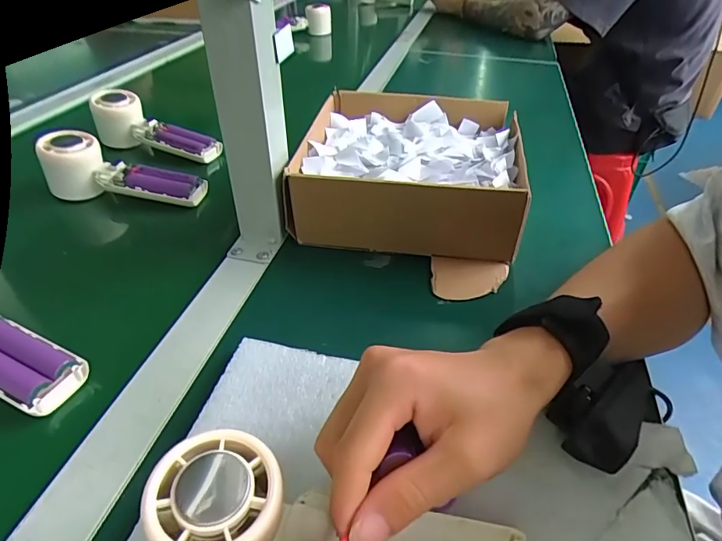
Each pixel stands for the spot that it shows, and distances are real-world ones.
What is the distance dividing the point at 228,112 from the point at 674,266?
1.099 ft

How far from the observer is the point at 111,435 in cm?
27.8

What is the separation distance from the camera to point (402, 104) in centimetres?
52.4

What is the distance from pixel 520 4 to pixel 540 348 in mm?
1100

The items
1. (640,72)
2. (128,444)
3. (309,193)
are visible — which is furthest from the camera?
(640,72)

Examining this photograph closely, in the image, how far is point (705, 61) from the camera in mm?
1097

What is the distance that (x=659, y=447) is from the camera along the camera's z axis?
0.890 feet

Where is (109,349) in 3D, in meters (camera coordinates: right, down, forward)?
(-0.279, 0.088, 0.513)

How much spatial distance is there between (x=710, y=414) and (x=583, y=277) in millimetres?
1094

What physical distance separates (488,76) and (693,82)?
0.576 m

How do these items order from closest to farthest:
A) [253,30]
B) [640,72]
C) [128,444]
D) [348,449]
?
[348,449], [128,444], [253,30], [640,72]

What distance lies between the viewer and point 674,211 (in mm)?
329

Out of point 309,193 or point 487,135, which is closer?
point 309,193

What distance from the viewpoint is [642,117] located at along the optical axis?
3.787 ft

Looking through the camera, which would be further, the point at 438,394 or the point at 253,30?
the point at 253,30

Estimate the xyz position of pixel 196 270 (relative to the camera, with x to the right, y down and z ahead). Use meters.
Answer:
(-0.176, 0.000, 0.497)

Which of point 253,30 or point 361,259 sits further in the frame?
point 361,259

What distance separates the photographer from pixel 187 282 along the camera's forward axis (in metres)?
0.503

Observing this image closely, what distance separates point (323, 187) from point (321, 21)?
84.4cm

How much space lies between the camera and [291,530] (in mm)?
201

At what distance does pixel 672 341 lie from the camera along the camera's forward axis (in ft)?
1.023

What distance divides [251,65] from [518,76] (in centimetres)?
75.9

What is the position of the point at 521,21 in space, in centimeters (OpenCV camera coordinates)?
(36.2, -56.3, 104.4)
